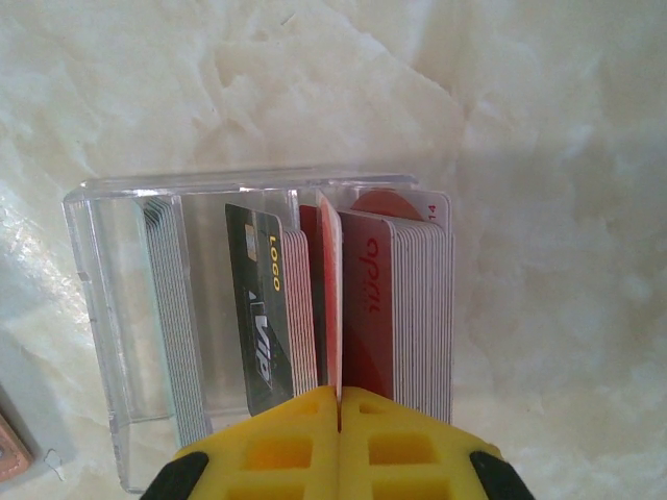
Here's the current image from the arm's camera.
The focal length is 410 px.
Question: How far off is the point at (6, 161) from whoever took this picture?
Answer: 15.4 centimetres

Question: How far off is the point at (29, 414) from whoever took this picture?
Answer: 17.7 centimetres

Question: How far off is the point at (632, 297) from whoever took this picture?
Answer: 19.7 centimetres

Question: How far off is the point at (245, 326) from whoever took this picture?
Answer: 15.1 centimetres

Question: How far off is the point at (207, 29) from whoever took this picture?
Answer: 15.2 centimetres

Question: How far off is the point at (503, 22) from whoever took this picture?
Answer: 16.3 centimetres

